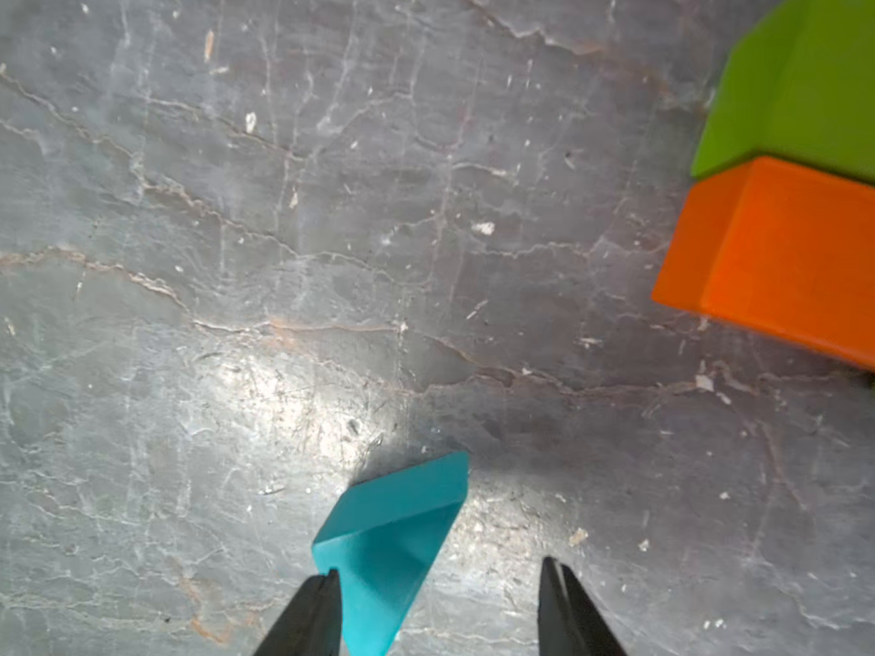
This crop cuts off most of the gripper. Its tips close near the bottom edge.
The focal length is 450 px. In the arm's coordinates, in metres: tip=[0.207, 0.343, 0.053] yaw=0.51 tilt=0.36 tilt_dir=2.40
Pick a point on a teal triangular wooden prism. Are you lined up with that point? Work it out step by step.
Teal triangular wooden prism: at (391, 552)
Going straight down, the gripper lands at: (459, 518)
Gap right in the picture ≈ -0.014 m
Gap up in the picture ≈ 0.007 m (as if seen from straight overhead; perspective puts the point's pixel below the landing spot)
Picture right, in the arm's axes = (cos(yaw), sin(yaw)) = (cos(0.51), sin(0.51)) = (0.873, 0.488)
Picture up, in the arm's axes = (-sin(yaw), cos(yaw)) = (-0.488, 0.873)
Move = gap right * picture right + gap up * picture up = -0.014 * (0.873, 0.488) + 0.007 * (-0.488, 0.873) = (-0.016, -0.001) m
New position = tip + move = (0.207, 0.343) + (-0.016, -0.001) = (0.191, 0.342) m
Distance to move = sqrt((-0.016)^2 + (-0.001)^2) = 0.016 m
Lined up (within 0.02 m)? 0.016 < 0.02, so yes
